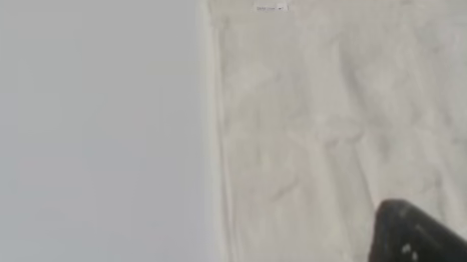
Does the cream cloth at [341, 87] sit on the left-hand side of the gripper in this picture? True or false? false
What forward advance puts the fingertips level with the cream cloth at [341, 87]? About 31.1 centimetres, forward only.
